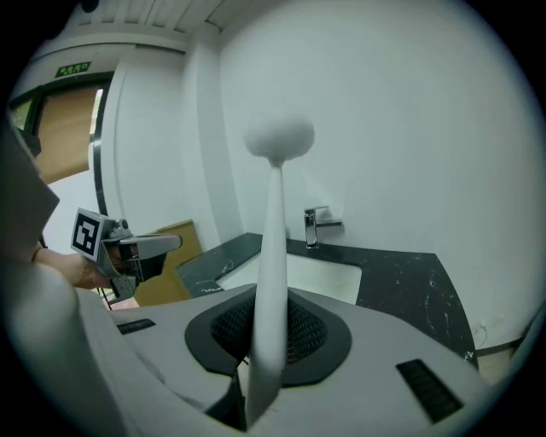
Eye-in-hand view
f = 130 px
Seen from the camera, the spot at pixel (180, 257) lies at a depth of 84.7cm.
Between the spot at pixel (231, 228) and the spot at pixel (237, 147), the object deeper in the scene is the spot at pixel (231, 228).
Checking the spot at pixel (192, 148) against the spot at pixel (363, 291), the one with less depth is the spot at pixel (363, 291).
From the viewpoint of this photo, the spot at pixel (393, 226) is 37.1cm away.
